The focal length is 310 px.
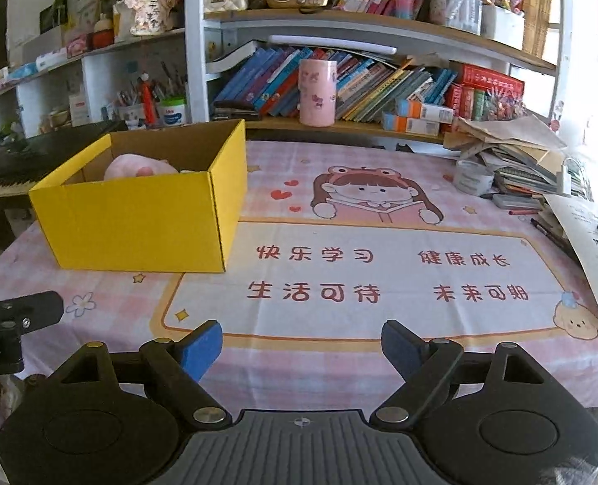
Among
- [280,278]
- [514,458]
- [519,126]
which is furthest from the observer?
[519,126]

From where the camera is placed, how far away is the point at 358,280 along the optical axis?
1.057 feet

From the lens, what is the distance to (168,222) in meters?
0.283

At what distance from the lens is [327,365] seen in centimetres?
23.8

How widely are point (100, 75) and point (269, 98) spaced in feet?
1.919

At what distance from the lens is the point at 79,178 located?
349mm

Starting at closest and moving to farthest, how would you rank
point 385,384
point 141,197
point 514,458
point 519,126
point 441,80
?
point 514,458, point 385,384, point 141,197, point 519,126, point 441,80

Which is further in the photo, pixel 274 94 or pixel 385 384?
pixel 274 94

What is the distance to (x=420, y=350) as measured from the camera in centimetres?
9.5

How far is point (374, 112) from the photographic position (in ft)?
2.380

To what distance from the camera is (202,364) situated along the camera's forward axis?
107mm

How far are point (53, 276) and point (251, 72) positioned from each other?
0.646m

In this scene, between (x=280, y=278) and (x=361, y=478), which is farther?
(x=280, y=278)

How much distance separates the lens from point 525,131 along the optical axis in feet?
1.775

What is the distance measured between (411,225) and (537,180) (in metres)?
0.368

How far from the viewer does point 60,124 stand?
32.70 inches

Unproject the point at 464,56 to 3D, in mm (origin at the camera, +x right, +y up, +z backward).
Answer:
(498, 566, -716)

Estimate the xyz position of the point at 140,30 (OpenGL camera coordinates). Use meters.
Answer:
(-0.371, 0.500, -0.532)

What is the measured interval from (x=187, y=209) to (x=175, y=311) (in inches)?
3.85

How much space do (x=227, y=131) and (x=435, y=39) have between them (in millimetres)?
620

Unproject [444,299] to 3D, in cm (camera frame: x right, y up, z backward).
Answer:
(15.3, -6.0, -29.8)

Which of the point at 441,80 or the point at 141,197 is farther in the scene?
the point at 441,80

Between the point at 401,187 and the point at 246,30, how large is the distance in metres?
0.691
